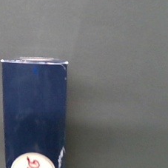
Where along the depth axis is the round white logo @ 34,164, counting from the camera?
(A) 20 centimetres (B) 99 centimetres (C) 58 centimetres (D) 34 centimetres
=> A
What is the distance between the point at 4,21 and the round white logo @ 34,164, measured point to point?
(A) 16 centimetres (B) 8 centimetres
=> A
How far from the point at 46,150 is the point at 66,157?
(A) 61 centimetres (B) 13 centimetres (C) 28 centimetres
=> B
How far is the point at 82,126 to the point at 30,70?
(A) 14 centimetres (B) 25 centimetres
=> A
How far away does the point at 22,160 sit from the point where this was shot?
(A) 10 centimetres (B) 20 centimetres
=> B
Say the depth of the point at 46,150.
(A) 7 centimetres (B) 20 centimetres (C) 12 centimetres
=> B
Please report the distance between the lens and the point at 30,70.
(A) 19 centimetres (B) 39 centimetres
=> A
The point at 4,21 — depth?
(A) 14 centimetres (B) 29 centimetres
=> B
